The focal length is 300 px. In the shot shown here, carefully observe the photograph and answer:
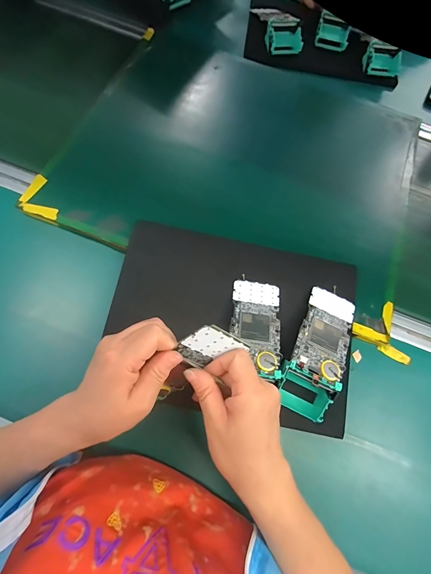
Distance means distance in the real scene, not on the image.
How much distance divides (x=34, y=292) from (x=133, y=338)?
1.296 m

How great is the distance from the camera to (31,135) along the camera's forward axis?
107.7 cm

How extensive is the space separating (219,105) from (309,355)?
66.2cm

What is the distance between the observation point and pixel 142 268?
0.429m

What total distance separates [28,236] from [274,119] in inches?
40.95

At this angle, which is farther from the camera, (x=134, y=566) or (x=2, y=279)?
(x=2, y=279)

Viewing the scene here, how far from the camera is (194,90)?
712mm

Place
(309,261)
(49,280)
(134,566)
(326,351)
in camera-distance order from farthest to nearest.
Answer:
(49,280), (309,261), (326,351), (134,566)

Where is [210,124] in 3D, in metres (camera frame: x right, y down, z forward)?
(-0.013, -0.417, 0.769)

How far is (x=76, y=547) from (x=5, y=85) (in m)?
1.180

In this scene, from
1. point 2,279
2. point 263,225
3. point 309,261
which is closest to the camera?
point 309,261

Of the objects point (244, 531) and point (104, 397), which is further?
point (244, 531)

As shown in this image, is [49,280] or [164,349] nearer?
[164,349]

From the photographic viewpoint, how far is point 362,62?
26.19 inches

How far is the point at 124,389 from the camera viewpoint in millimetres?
247

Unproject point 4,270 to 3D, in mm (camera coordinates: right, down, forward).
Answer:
(-845, -64, 1197)

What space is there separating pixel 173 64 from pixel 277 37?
0.231 meters

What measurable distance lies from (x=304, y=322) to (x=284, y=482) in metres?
0.197

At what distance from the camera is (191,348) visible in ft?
0.895

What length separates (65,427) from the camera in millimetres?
258

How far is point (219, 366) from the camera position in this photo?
0.284 metres

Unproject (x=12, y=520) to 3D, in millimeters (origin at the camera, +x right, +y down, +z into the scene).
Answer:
(-138, 158, 203)

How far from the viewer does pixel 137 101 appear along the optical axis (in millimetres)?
662
